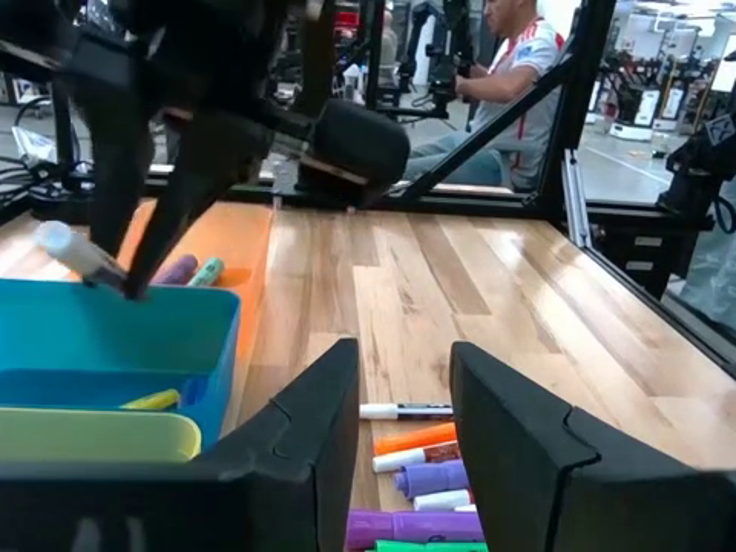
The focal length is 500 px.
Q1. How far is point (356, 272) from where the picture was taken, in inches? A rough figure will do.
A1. 22 inches

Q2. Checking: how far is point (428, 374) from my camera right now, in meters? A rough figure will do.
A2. 0.39 meters

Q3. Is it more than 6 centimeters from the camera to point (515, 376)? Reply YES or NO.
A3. YES

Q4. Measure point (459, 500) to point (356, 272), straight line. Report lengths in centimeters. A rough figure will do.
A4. 32 centimeters

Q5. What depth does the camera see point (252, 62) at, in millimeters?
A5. 196 millimeters

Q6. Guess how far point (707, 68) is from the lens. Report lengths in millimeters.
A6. 3848 millimeters

